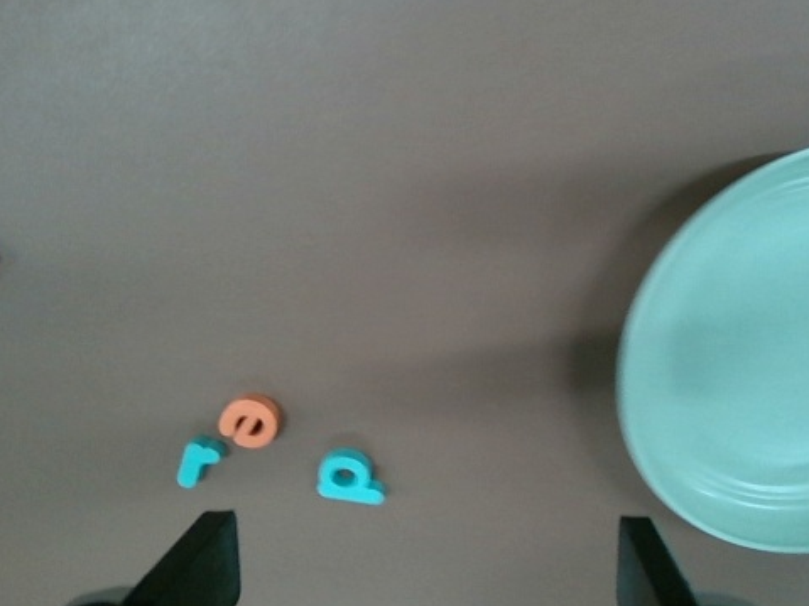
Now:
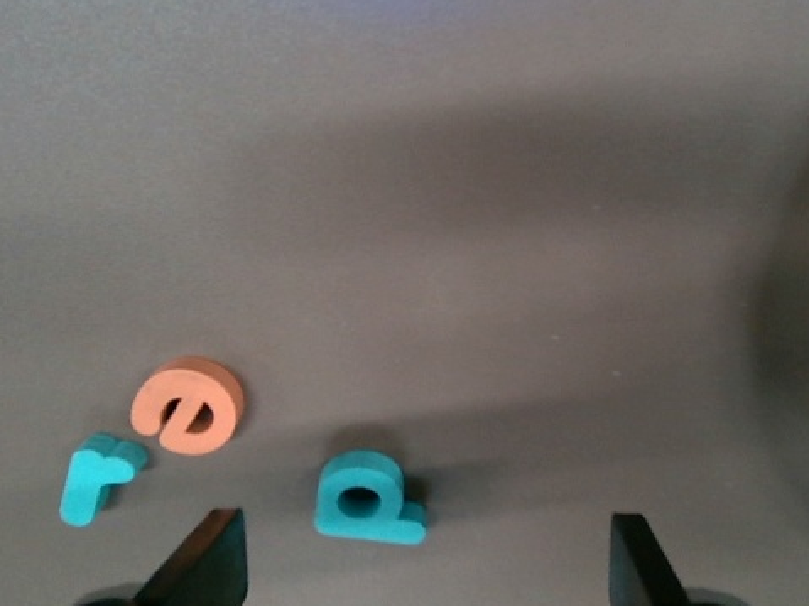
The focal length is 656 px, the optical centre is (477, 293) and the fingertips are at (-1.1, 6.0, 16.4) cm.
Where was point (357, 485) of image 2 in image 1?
[343, 467]
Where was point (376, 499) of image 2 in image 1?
[354, 476]
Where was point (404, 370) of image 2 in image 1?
[370, 401]
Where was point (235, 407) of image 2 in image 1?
[276, 421]
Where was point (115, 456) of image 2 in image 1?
[209, 448]
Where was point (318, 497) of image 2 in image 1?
[320, 473]
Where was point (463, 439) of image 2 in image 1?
[404, 441]
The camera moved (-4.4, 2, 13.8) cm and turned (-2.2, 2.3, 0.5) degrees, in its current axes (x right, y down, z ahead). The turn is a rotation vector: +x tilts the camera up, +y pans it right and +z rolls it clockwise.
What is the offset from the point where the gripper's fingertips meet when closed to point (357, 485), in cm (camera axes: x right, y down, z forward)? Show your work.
Match in image 1: (343, 467)
Lens distortion: small
Without the rotation = (343, 467) rotated by (2.2, -2.3, -0.5) degrees = (318, 443)
Shift in y = 443 - 485 = -42 px
Pixels from centre = 443 - 293 = 150 px
Depth = (focal length * move down - pixels from centre * move ahead) / shift = (656 * 2 - 150 * 13.8) / (-42) = (1312 - 2070) / (-42) = -758 / (-42) = 18.0 cm
Right of the camera = (x - centre x) * depth / focal length = (357 - 477) * 18.0 / 656 = -3.3 cm
Down from the camera = (y - centre y) * depth / focal length = (485 - 293) * 18.0 / 656 = 5.3 cm
Offset = (right, down, depth) - fingertips = (-3.3, 5.3, 18.0) - (-1.1, 6.0, 16.4) = (-2.2, -0.7, 1.6) cm
Would the fingertips close on that exact spot? no
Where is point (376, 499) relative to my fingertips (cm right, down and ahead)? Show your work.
Match in image 1: (354, 476)
Lens distortion: small
Without the rotation = (354, 476) rotated by (2.2, -2.3, -0.5) degrees = (329, 452)
Shift in x = 329 - 376 = -47 px
Pixels from centre = 329 - 477 = -148 px
Depth = (focal length * move right - pixels from centre * move ahead) / shift = (656 * (-4.4) - (-148) * 13.8) / (-47) = (-2886.4 - (-2042.4)) / (-47) = -844 / (-47) = 18.0 cm
Right of the camera = (x - centre x) * depth / focal length = (376 - 477) * 18.0 / 656 = -2.8 cm
Down from the camera = (y - centre y) * depth / focal length = (499 - 293) * 18.0 / 656 = 5.7 cm
Offset = (right, down, depth) - fingertips = (-2.8, 5.7, 18.0) - (-1.1, 6.0, 16.4) = (-1.7, -0.3, 1.6) cm
Would the fingertips close on that exact spot? no
